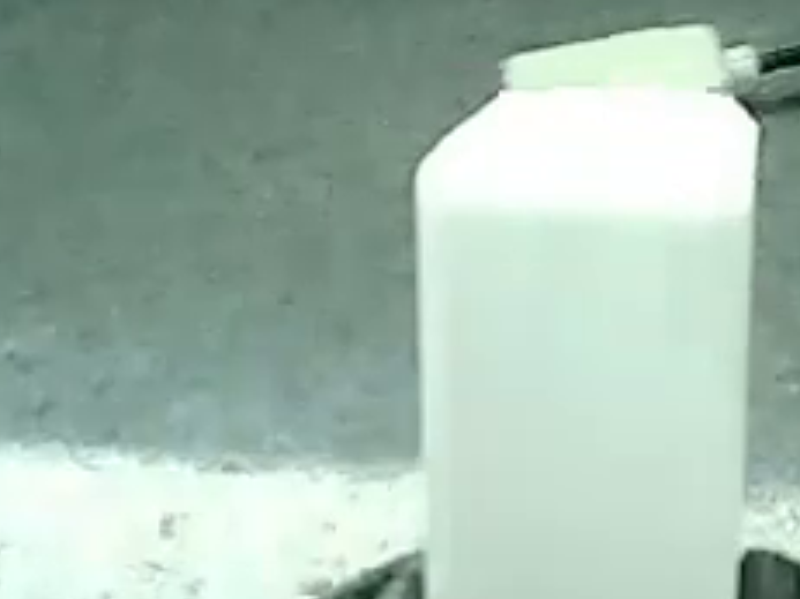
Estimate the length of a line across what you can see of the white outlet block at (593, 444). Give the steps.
True size ≈ 2.2 cm
Opposite edges: (420, 444), (746, 444)
Size in pixels = 746 - 420 = 326 px
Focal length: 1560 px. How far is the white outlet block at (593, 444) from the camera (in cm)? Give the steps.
Depth = focal length * true size / size in pixels = 1560 * 2.2 / 326 = 10.5 cm
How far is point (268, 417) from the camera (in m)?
0.365
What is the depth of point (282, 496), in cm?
35.8
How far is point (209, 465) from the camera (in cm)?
36.3
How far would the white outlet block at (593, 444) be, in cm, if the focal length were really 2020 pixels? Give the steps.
Depth = focal length * true size / size in pixels = 2020 * 2.2 / 326 = 13.6 cm
